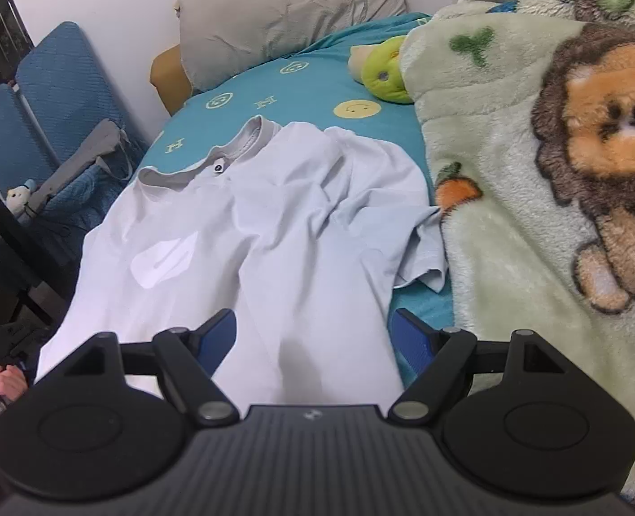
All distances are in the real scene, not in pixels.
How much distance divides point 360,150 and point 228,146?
0.629 ft

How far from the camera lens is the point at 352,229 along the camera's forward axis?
26.3cm

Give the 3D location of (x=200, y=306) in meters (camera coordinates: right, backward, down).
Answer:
(-0.092, -0.250, 0.039)

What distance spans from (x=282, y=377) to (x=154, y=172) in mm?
373

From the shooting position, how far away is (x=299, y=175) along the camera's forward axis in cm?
31.3

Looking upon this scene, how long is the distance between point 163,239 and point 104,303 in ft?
0.350

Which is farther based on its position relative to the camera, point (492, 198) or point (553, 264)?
point (492, 198)

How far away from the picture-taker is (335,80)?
22.28 inches

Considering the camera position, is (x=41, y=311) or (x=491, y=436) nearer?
(x=491, y=436)

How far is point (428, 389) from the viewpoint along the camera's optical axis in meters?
0.065

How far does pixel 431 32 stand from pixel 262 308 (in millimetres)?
287

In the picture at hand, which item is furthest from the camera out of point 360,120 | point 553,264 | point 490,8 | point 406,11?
point 406,11

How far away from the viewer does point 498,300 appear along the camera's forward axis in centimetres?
16.3

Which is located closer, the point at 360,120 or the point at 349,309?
the point at 349,309

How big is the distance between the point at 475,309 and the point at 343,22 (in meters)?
0.864

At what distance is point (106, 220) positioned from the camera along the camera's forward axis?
45.1cm

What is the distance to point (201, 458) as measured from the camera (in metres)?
0.044

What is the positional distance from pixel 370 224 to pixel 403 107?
274mm

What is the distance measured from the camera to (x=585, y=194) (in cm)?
13.9

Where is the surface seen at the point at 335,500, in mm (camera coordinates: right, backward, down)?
(3, -38, 35)

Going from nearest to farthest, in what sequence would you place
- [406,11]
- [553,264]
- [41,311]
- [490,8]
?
[553,264], [490,8], [406,11], [41,311]

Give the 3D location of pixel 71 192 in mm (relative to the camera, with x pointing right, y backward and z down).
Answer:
(-703, -750, -172)

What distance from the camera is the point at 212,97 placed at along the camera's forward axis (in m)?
0.767
